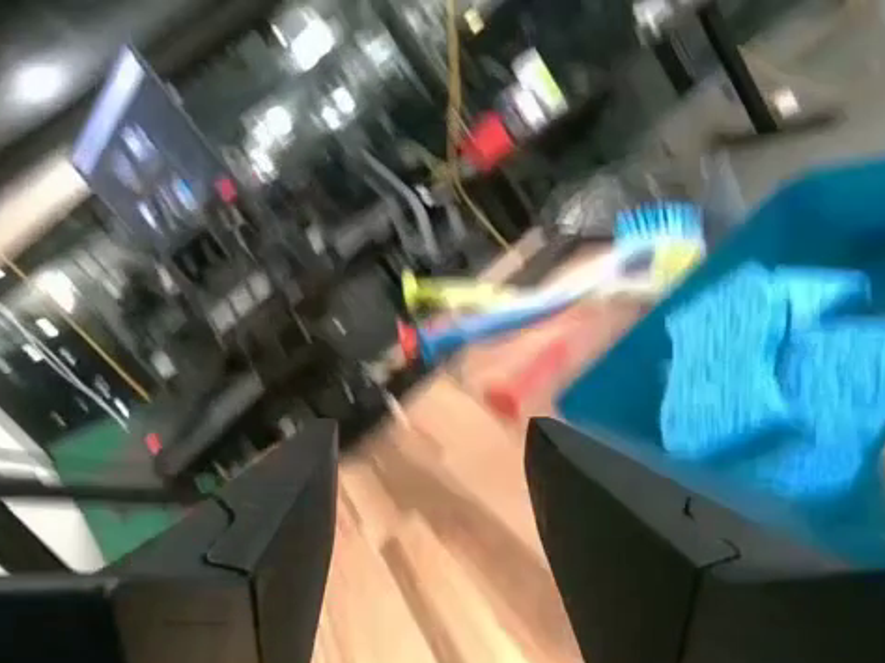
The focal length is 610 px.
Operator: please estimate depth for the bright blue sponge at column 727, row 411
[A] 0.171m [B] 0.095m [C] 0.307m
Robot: C
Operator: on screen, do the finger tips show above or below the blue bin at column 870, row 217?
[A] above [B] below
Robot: B
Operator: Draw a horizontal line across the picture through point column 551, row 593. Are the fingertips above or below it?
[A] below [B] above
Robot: B
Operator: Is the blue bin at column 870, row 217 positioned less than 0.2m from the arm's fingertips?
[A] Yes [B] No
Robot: B
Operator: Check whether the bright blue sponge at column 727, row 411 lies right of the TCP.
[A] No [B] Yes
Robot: B
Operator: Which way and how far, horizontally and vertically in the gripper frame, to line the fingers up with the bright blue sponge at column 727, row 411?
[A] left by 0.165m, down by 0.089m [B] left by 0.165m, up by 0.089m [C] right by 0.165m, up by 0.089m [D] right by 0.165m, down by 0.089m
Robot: D
